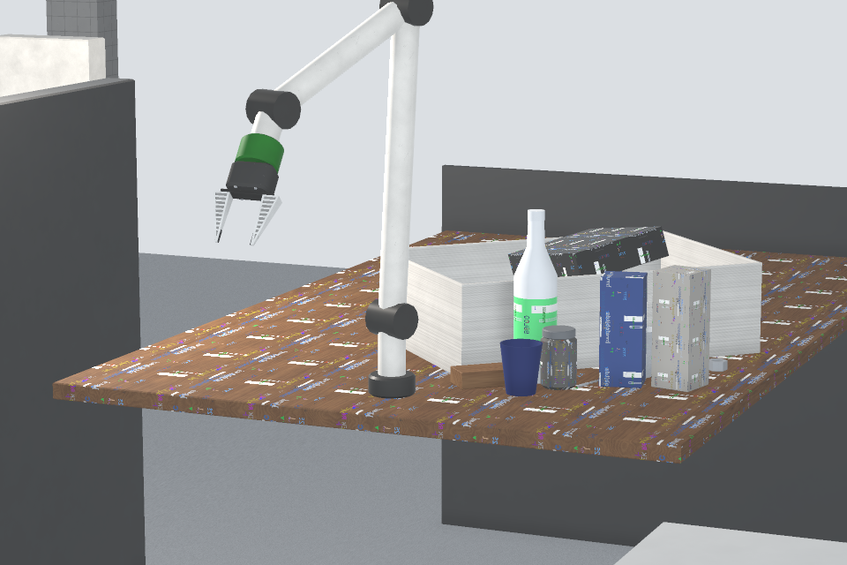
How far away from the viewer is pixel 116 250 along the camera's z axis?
5400mm

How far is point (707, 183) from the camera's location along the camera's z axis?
557.6cm

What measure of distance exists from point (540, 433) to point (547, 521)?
2.044 meters

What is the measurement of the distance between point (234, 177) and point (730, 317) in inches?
41.83

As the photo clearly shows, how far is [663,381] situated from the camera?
164.05 inches

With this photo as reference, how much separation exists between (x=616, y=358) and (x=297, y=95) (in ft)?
2.409

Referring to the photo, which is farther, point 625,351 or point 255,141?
point 625,351

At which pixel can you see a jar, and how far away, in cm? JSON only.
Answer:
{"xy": [558, 357], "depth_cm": 414.1}

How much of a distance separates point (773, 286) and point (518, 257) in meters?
0.785

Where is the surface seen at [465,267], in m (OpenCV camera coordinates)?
(0.081, -0.030, 4.643)

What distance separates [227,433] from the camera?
6.904 m

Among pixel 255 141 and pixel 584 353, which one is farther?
pixel 584 353

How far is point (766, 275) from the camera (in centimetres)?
524.5

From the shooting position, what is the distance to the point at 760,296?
4.439 meters

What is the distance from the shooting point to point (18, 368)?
5.060 metres

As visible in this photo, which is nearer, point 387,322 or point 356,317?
point 387,322

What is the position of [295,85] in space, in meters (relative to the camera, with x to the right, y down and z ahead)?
(-0.211, -0.324, 3.941)

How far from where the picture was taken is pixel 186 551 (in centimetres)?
576.6
